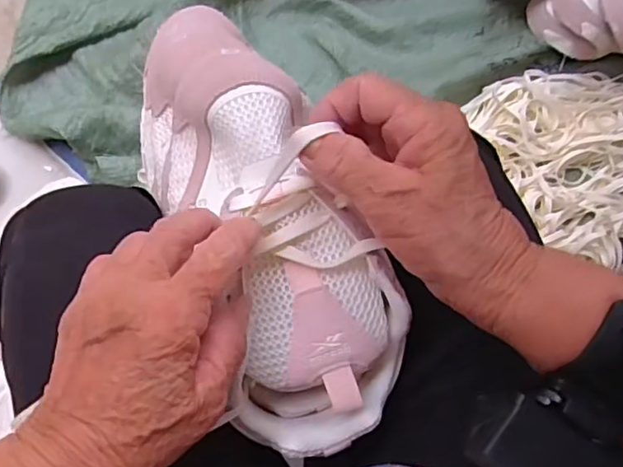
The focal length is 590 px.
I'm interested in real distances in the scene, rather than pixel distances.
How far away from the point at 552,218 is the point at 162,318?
2.048 feet

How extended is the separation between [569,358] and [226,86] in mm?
205

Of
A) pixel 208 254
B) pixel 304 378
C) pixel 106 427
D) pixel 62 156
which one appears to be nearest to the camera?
pixel 106 427

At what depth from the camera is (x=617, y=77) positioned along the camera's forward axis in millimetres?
825

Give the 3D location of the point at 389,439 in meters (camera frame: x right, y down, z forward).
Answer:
(0.046, 0.124, 0.352)

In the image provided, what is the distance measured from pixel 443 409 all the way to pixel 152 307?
197 mm

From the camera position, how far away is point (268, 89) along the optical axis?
1.003 ft

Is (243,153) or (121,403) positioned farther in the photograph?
(243,153)

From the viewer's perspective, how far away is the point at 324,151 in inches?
9.82

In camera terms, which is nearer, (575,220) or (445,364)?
(445,364)

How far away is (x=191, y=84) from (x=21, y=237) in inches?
5.04

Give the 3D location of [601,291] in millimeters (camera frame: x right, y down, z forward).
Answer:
(115, 23, 234)

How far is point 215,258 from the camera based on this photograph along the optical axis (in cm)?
24.5

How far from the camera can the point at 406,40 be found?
2.669ft

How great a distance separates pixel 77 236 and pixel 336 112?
156 mm

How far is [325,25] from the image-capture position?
820 mm

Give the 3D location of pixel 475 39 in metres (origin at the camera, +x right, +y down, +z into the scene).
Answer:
(0.229, -0.270, 0.823)

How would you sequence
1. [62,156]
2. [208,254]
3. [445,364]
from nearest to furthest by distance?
[208,254], [445,364], [62,156]

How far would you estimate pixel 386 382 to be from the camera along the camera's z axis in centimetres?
32.1

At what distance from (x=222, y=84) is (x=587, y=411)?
0.744 feet

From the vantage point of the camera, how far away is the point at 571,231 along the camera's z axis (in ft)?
2.47

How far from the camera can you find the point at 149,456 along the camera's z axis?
0.729 feet

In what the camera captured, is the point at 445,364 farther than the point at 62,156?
No
